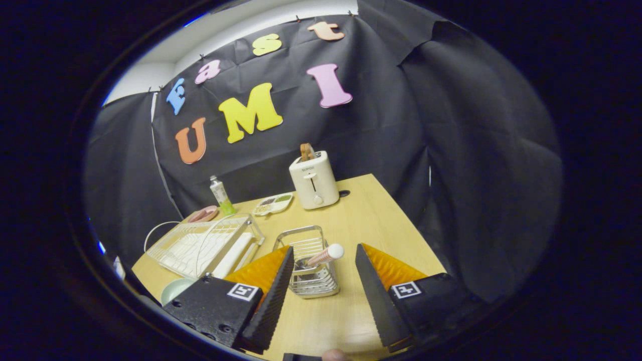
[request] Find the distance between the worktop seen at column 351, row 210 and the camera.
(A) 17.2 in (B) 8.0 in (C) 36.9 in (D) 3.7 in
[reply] (A)
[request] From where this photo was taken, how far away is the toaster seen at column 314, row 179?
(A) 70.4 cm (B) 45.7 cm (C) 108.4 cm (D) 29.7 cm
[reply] (B)
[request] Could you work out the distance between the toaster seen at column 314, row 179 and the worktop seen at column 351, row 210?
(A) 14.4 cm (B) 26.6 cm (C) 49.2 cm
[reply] (A)
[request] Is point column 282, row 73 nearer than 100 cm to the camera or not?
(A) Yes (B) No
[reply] (A)
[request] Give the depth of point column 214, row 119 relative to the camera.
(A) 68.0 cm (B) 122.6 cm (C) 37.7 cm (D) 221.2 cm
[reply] (A)
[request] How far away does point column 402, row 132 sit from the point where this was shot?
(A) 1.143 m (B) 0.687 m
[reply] (B)
